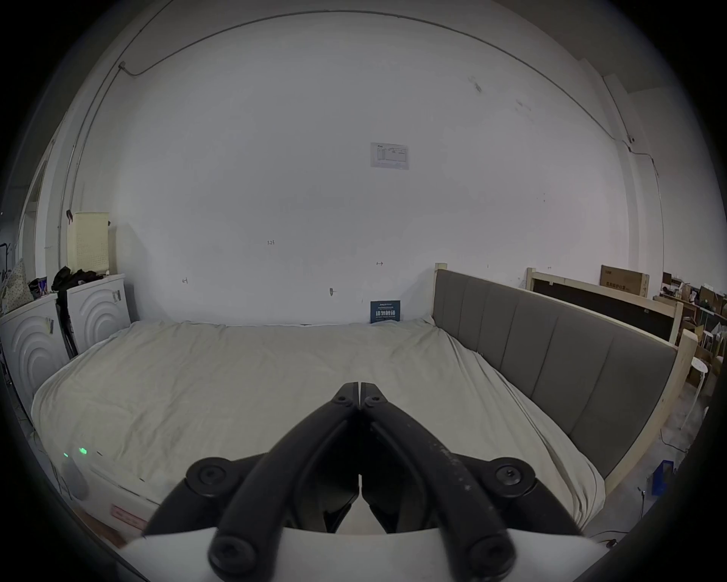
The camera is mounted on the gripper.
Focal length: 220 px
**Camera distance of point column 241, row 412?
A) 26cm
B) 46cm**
B) 46cm

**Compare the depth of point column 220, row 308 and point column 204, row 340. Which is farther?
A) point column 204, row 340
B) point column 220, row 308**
B) point column 220, row 308

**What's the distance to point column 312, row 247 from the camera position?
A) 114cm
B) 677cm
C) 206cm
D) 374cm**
A) 114cm

